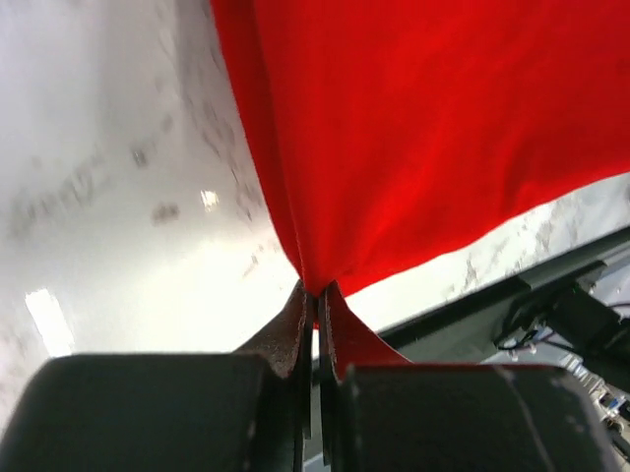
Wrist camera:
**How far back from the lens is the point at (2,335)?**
14.4 centimetres.

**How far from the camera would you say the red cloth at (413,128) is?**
18.2 centimetres.

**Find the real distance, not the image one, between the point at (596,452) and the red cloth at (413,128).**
16.9 centimetres.

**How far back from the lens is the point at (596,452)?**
2.9 centimetres.

